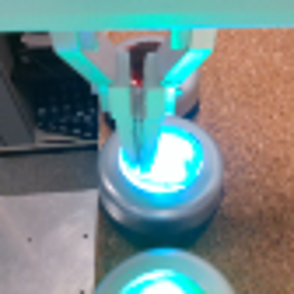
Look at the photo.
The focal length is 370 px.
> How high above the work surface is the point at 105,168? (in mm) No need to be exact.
39 mm
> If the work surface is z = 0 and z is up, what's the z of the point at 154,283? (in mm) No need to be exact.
38 mm
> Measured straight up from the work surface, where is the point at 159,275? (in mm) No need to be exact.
38 mm
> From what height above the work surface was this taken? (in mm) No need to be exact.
193 mm
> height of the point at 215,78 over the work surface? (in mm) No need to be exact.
0 mm
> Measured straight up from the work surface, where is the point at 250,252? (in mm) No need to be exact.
0 mm
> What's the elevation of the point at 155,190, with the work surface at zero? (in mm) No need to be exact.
41 mm
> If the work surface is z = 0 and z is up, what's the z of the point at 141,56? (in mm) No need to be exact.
41 mm
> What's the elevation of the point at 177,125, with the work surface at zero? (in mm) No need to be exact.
42 mm
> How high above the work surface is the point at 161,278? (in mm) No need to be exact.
38 mm
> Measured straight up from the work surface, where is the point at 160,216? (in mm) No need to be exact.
33 mm
